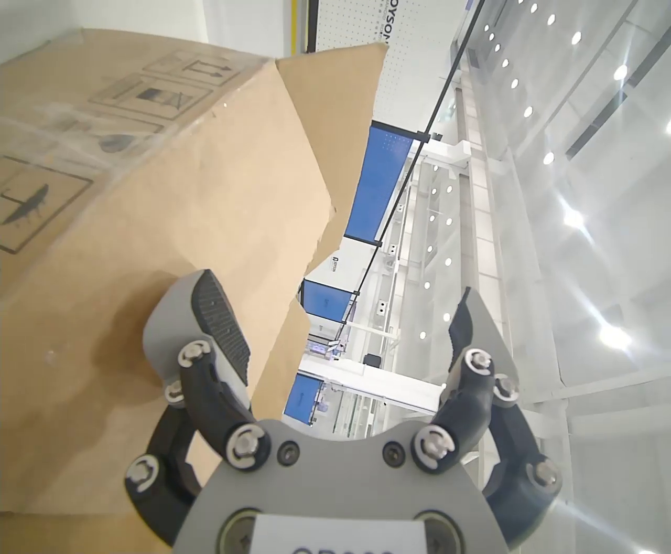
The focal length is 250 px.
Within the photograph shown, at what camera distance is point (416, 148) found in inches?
86.91

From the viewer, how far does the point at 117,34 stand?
14.6 centimetres

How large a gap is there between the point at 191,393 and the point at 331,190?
0.272 meters

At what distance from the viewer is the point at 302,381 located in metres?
6.161

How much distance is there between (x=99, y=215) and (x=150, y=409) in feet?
0.249

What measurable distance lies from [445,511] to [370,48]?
0.929ft

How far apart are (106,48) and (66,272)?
6.29 inches

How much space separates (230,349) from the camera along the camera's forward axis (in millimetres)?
92

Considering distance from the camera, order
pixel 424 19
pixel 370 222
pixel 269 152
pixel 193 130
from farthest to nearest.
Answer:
pixel 370 222, pixel 424 19, pixel 269 152, pixel 193 130

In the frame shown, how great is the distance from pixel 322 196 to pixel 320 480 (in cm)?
24.3

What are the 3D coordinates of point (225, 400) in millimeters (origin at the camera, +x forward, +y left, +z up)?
(69, 33, -35)

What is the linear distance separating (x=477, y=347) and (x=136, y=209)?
13.1 cm

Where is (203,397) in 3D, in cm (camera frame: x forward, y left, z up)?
(6.8, 3.9, -3.4)

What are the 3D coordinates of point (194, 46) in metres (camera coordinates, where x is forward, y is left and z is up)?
(0.146, 0.094, 0.144)

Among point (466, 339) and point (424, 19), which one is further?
point (424, 19)

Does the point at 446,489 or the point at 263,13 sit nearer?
the point at 446,489

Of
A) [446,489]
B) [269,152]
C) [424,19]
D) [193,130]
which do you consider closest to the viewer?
[446,489]

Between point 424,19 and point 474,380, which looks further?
point 424,19

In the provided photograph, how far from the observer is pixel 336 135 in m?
0.241

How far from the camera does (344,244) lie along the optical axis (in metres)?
3.407

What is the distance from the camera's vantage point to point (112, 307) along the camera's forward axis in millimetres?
83

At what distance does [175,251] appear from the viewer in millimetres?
105

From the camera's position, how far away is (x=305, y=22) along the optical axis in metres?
1.671
